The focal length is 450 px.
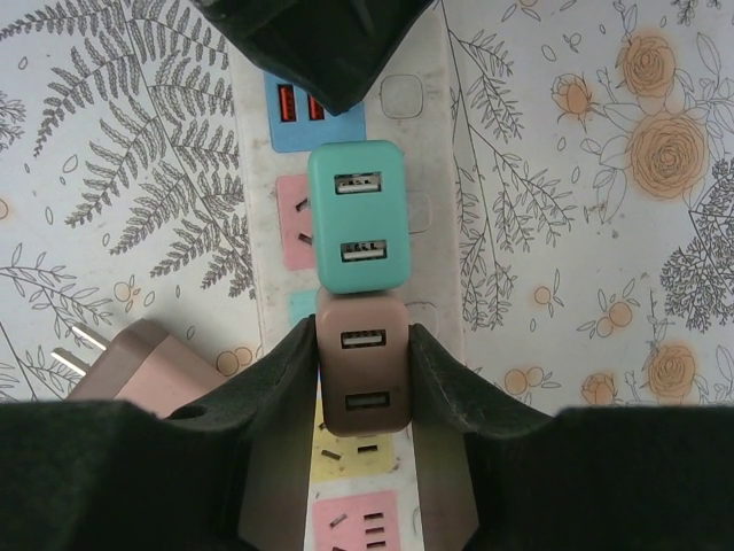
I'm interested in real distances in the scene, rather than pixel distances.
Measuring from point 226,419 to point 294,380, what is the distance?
0.029 metres

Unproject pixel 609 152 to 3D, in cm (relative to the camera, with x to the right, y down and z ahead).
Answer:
(11.1, -5.6, 20.7)

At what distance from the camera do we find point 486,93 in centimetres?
19.7

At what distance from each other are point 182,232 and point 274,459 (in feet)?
0.436

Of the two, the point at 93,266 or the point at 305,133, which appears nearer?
the point at 305,133

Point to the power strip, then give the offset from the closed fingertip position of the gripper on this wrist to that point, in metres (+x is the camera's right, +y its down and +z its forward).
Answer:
(435, 148), offset (0.026, -0.065, 0.017)

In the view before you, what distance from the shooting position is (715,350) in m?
0.227

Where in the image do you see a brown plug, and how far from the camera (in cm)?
(362, 356), 12.5 cm

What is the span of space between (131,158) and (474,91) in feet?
0.481

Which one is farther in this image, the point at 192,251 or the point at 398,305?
the point at 192,251

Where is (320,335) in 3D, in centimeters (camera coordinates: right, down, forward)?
(-1.3, 1.7, 12.5)

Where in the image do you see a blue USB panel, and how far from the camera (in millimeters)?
(291, 110), 157 millimeters

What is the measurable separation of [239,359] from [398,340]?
0.098 metres

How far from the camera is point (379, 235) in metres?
0.121

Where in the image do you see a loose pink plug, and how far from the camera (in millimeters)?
(148, 373), 166 millimeters

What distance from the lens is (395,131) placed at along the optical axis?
0.163m

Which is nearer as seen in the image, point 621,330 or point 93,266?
point 93,266

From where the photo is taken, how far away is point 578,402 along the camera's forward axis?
22.1cm

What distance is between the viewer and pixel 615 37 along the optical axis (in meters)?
0.201

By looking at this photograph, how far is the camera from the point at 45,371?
18.7 centimetres

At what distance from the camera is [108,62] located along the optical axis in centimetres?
17.6
